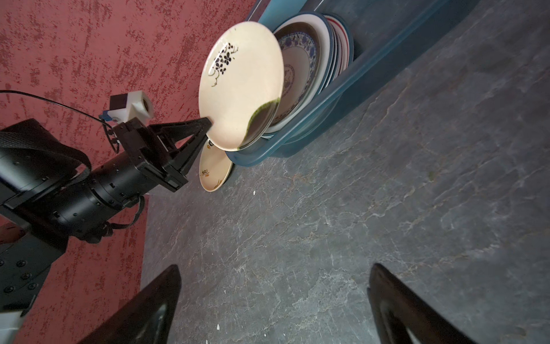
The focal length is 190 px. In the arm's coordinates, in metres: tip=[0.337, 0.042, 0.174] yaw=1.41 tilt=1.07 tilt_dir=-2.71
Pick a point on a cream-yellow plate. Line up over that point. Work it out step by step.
Cream-yellow plate: at (214, 164)
Going straight down, the gripper lands at: (379, 258)
Gap right in the image ≈ -0.343 m
Gap up in the image ≈ 0.189 m
Image right, in the arm's axes = (cos(yaw), sin(yaw)) = (cos(1.41), sin(1.41)) = (0.160, 0.987)
Image up, in the arm's axes = (-sin(yaw), cos(yaw)) = (-0.987, 0.160)
Move = gap right × image right + gap up × image up = -0.343 × (0.160, 0.987) + 0.189 × (-0.987, 0.160) = (-0.241, -0.308) m
Target = tip + move = (0.337, 0.042) + (-0.241, -0.308) = (0.096, -0.266) m
Length of the move = √((-0.241)² + (-0.308)²) = 0.391 m
Lined up before the move (within 0.02 m)? 0.391 ≥ 0.02, so no
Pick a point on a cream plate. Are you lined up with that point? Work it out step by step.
Cream plate: at (243, 70)
Going straight down, the gripper lands at: (379, 258)
Gap right in the image ≈ -0.090 m
Gap up in the image ≈ 0.214 m
Image right, in the arm's axes = (cos(yaw), sin(yaw)) = (cos(1.41), sin(1.41)) = (0.160, 0.987)
Image up, in the arm's axes = (-sin(yaw), cos(yaw)) = (-0.987, 0.160)
Move = gap right × image right + gap up × image up = -0.090 × (0.160, 0.987) + 0.214 × (-0.987, 0.160) = (-0.226, -0.055) m
Target = tip + move = (0.337, 0.042) + (-0.226, -0.055) = (0.111, -0.013) m
Length of the move = √((-0.226)² + (-0.055)²) = 0.233 m
Lined up (within 0.02 m)? 0.233 ≥ 0.02, so no
